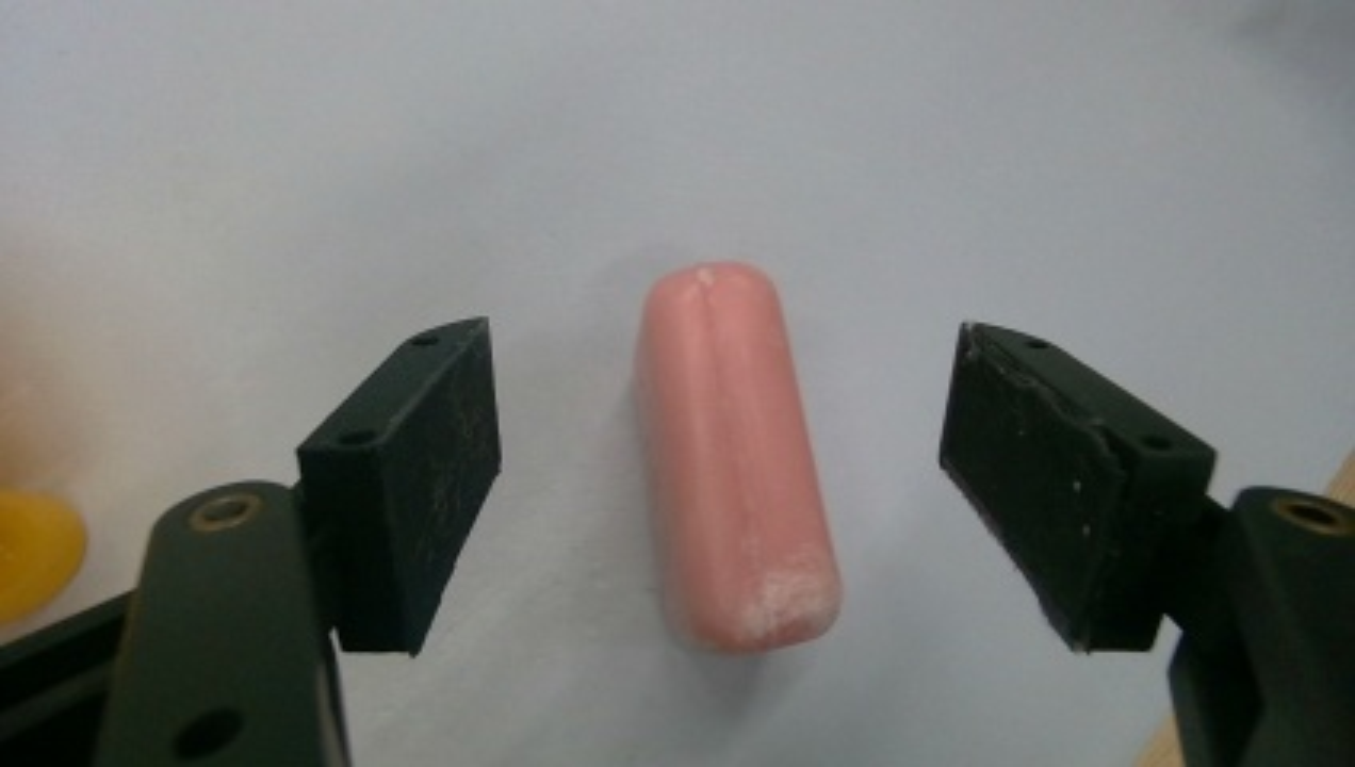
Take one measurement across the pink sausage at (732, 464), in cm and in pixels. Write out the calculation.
Physical size ≈ 7.5 cm
Opposite edges: (699, 267), (763, 649)
Size in the image = √((763 − 699)² + (649 − 267)²) = 387 px
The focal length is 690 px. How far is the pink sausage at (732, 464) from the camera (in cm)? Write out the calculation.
Depth = focal length × physical size / size in the image = 690 × 7.5 / 387 = 13.4 cm
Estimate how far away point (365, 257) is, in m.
0.195
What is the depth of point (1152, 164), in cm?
23.8
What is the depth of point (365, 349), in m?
0.185
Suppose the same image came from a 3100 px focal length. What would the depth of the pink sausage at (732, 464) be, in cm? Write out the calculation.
Depth = focal length × physical size / size in the image = 3100 × 7.5 / 387 = 60.1 cm
